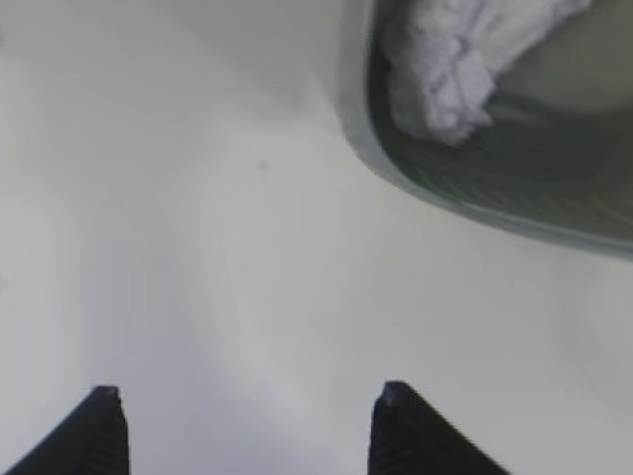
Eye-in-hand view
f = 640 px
sideways alignment to the waste paper seen at (481, 41) (m): right 0.080
forward TCP travel left to the waste paper seen at (481, 41) (m): 0.125
the waste paper seen at (481, 41) vert. offset from the gripper's centerline, wrist cam (m): up 0.052
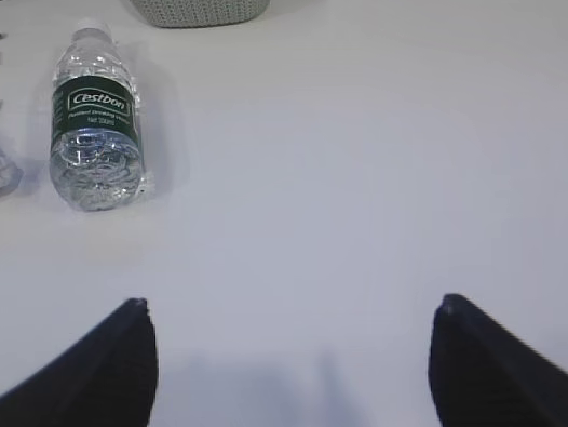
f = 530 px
sideways alignment to the bottle (m): left 0.131
forward TCP travel left to the bottle (m): 0.263
